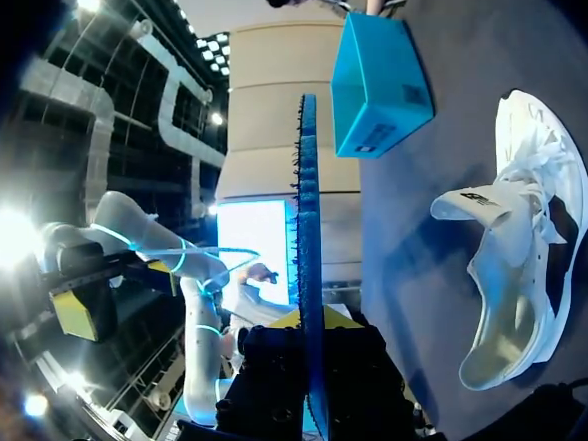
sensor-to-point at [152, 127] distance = 12 feet
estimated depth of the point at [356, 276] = 7 feet
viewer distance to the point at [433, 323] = 1 foot
